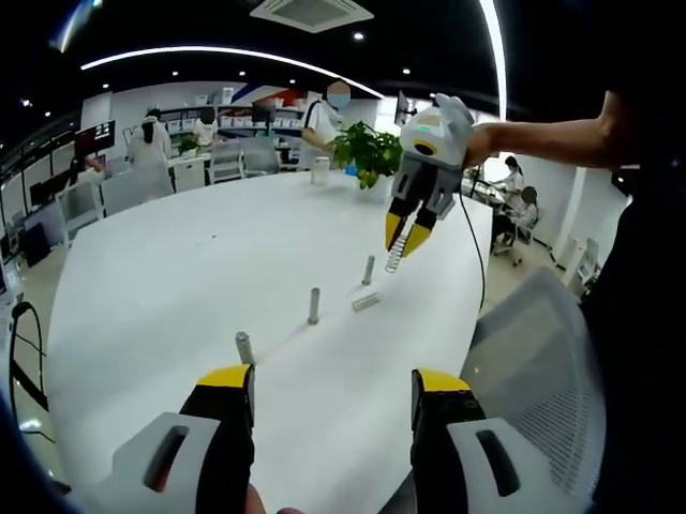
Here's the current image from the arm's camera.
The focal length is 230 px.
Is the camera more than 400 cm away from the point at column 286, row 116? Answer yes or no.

yes

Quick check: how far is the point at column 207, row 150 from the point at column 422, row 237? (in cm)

roughly 372 cm

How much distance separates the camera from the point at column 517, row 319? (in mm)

I'd estimate 282 mm.

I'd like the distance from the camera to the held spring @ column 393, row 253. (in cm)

It's 29 cm away.

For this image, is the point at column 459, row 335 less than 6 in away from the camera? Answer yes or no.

no

